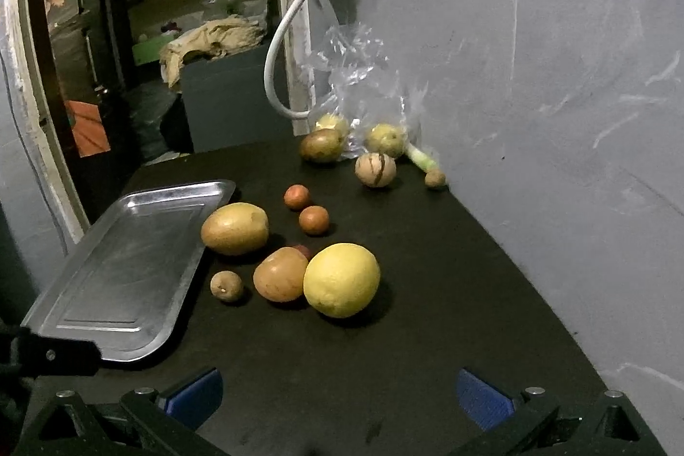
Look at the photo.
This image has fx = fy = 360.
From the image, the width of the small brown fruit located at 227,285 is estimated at 3 cm.
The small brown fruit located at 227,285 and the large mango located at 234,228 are 6 cm apart.
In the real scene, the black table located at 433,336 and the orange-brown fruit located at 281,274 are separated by 13 cm, point to point.
